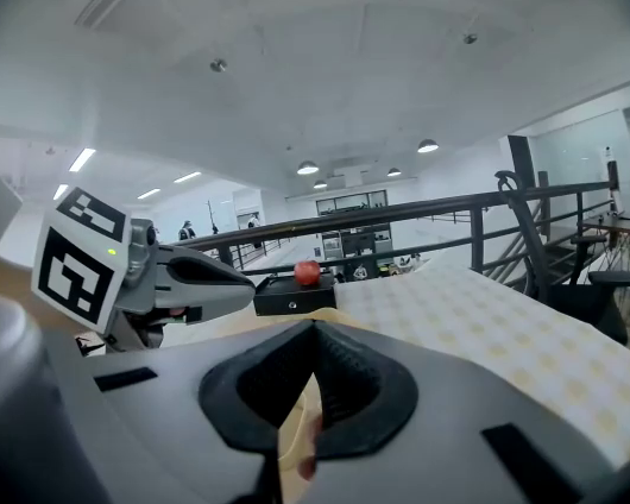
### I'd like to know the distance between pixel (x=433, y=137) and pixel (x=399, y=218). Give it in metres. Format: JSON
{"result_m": 4.5}

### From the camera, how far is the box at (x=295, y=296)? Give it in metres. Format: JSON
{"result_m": 0.5}

